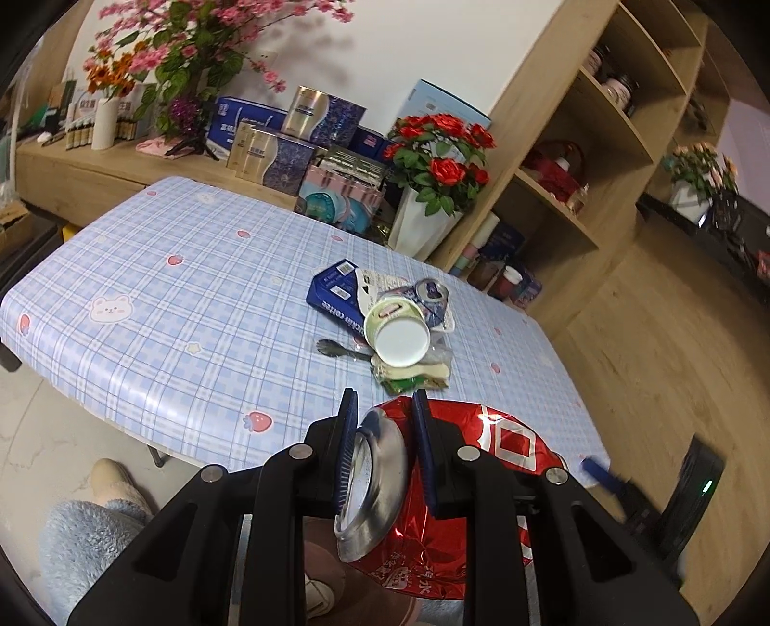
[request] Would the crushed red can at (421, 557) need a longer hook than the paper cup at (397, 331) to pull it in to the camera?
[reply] No.
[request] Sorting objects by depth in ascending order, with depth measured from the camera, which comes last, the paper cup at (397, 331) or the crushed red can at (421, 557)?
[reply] The paper cup.
